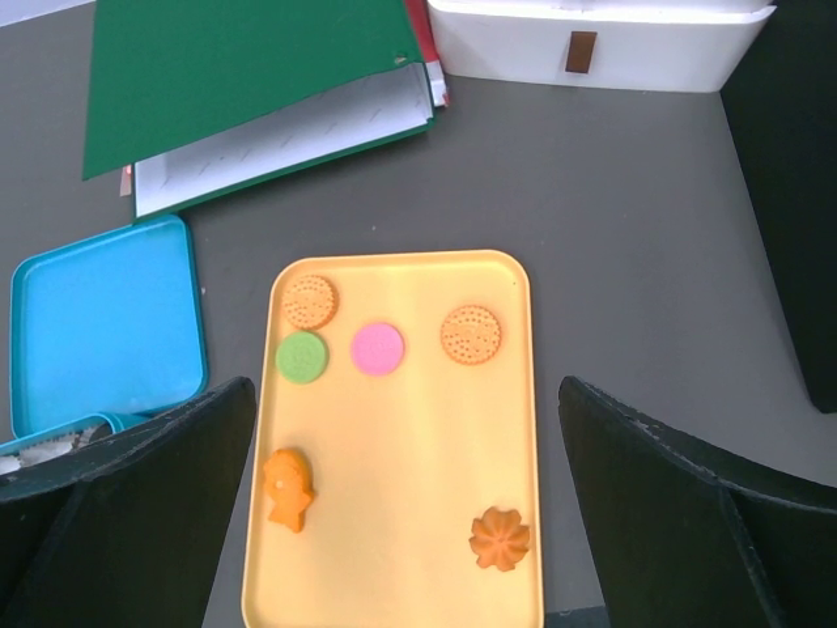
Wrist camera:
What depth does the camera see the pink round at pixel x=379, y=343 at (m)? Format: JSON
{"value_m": 0.43}
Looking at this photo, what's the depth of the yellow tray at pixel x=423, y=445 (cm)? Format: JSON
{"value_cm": 40}
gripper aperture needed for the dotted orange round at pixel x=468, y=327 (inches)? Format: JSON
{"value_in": 2}
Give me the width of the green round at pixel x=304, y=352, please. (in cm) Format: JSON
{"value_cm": 4}
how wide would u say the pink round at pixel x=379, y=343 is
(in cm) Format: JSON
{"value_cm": 4}
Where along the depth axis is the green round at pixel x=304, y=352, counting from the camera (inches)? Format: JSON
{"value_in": 17}
